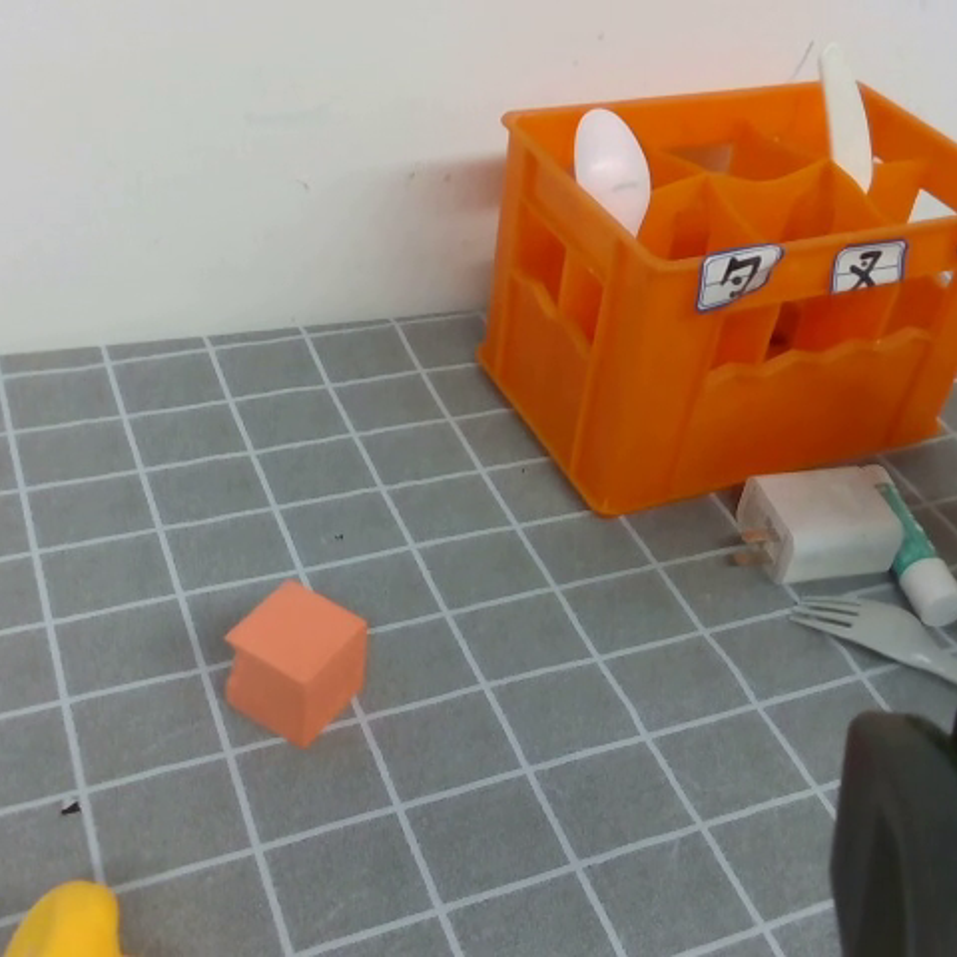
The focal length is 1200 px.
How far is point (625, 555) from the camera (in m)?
0.519
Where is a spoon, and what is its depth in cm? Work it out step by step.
Pixel: (615, 174)
Edge pixels: (577, 130), (649, 202)
Span in pixels = √((649 − 577)² + (202 − 130)²) = 102 px
Physical span ≈ 4.6 cm
Depth = focal length × physical span ÷ span in pixels = 1200 × 4.6 ÷ 102 = 54.1 cm
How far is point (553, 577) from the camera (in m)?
0.504
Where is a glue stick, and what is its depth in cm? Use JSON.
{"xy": [928, 583], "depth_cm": 50.3}
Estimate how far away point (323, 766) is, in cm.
42.2
